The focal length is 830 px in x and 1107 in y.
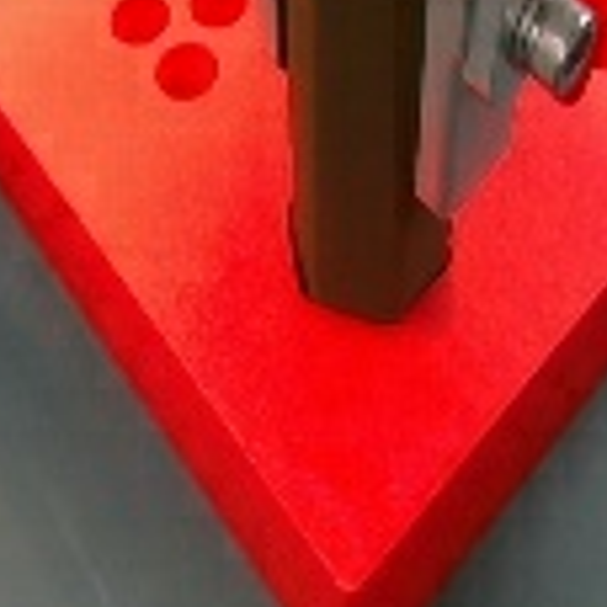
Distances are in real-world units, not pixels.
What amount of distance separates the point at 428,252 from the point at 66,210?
82mm

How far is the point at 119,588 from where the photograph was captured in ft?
0.640

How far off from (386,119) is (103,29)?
0.338ft

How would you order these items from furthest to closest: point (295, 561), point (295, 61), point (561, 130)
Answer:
point (561, 130) → point (295, 561) → point (295, 61)

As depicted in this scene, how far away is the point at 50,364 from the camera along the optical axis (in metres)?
0.222

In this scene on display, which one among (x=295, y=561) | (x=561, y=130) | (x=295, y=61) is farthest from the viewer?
(x=561, y=130)

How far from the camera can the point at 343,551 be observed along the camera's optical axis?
14.7cm

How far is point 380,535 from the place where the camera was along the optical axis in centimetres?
14.8

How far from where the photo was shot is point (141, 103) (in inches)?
7.70

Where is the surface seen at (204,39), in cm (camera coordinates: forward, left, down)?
(20.5, 2.4, -4.9)

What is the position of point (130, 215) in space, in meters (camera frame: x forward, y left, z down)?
(0.181, 0.037, -0.014)

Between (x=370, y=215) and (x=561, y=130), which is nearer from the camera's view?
(x=370, y=215)

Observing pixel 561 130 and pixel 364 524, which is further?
pixel 561 130

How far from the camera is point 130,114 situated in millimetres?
194

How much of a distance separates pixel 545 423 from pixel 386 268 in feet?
0.187

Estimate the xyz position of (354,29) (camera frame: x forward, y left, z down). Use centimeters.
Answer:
(12.3, -0.8, -3.1)

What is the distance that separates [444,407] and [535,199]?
46mm

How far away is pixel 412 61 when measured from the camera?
0.125 m

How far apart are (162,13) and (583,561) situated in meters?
0.144

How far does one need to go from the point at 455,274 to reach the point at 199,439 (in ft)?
0.199

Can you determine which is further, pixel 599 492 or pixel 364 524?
pixel 599 492

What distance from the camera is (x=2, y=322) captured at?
0.751ft

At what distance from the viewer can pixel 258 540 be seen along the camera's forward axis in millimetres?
180
